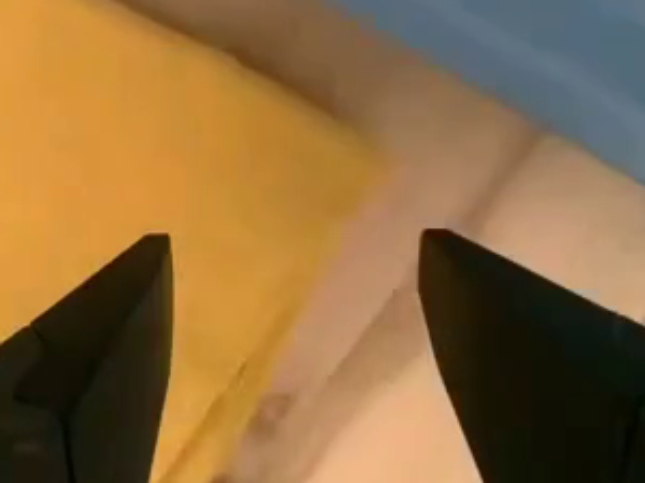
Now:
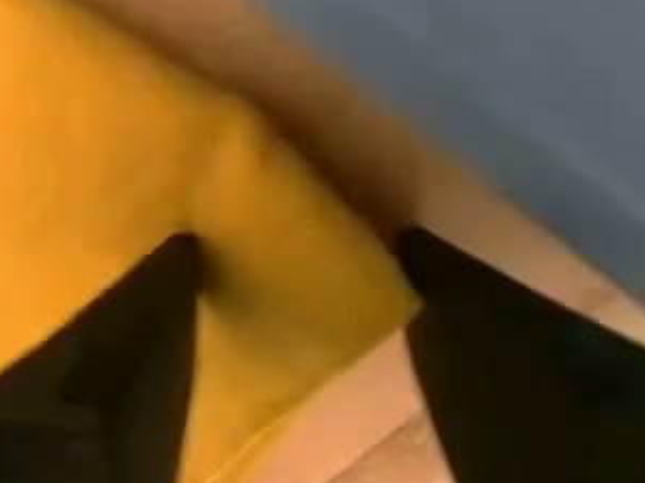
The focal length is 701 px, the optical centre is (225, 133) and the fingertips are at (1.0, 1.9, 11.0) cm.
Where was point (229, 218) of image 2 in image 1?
[215, 139]
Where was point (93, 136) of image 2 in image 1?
[102, 85]
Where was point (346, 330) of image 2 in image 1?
[325, 211]
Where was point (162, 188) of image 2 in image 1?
[158, 124]
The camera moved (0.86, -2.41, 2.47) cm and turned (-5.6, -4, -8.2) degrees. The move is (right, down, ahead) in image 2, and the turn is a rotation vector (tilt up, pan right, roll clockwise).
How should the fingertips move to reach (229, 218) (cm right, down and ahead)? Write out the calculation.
Match in image 1: (215, 139)
Lens distortion: small
With the camera's turn undone = (215, 139) rotated by (5.6, 4, 8.2) degrees = (268, 73)
Shift in y = 73 − 218 = -145 px
Pixels from centre = 73 − 133 = -60 px
Depth = (focal length × move down − pixels from centre × move ahead) ÷ shift = (701 × (-2.41) − (-60) × 2.47) ÷ (-145) = (-1689.41 − (-148.2)) ÷ (-145) = -1541.21 ÷ (-145) = 10.6 cm
Right of the camera = (x − centre x) × depth ÷ focal length = (229 − 225) × 10.6 ÷ 701 = 0.1 cm
Down from the camera = (y − centre y) × depth ÷ focal length = (218 − 133) × 10.6 ÷ 701 = 1.3 cm
Offset = (right, down, depth) − fingertips = (0.1, 1.3, 10.6) − (1.0, 1.9, 11.0) = (-0.9, -0.6, -0.4) cm
Would the fingertips close on that exact spot? yes
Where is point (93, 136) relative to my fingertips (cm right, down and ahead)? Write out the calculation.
Match in image 1: (102, 85)
Lens distortion: small
With the camera's turn undone = (102, 85) rotated by (5.6, 4, 8.2) degrees = (164, 3)
Shift in y = 3 − 136 = -133 px
Pixels from centre = 3 − 133 = -130 px
Depth = (focal length × move down − pixels from centre × move ahead) ÷ shift = (701 × (-2.41) − (-130) × 2.47) ÷ (-133) = (-1689.41 − (-321.1)) ÷ (-133) = -1368.31 ÷ (-133) = 10.3 cm
Right of the camera = (x − centre x) × depth ÷ focal length = (93 − 225) × 10.3 ÷ 701 = -1.9 cm
Down from the camera = (y − centre y) × depth ÷ focal length = (136 − 133) × 10.3 ÷ 701 = 0.0 cm
Offset = (right, down, depth) − fingertips = (-1.9, 0.0, 10.3) − (1.0, 1.9, 11.0) = (-2.9, -1.9, -0.7) cm
Would the fingertips close on that exact spot? no
